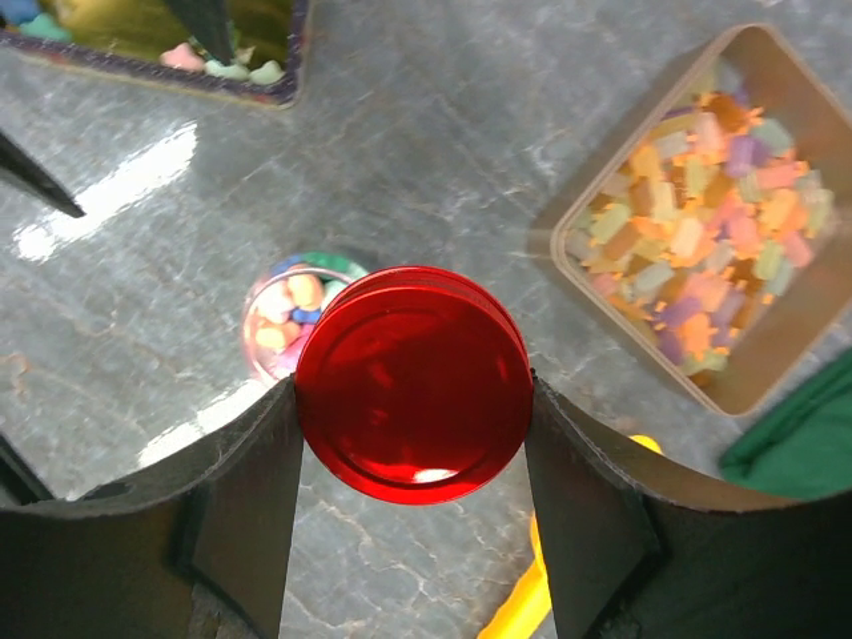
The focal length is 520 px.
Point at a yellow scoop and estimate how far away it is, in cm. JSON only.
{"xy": [525, 609], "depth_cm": 37.5}
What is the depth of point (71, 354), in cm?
33.7
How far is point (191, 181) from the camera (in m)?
0.33
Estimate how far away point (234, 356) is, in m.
0.35
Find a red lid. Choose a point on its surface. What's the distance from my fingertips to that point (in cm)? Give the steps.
Where the fingertips would meet: at (416, 393), depth ~ 14.9 cm
Red lid: at (416, 378), depth ~ 13.2 cm
Forward = object depth - fingertip depth = 13.2 - 14.9 = -1.7 cm
Right of the fingertips ~ 0.0 cm
Down from the fingertips ~ -0.6 cm
Total distance = sqrt(forward**2 + right**2 + down**2) = sqrt((-1.7)**2 + 0.0**2 + (-0.6)**2) = 1.8 cm
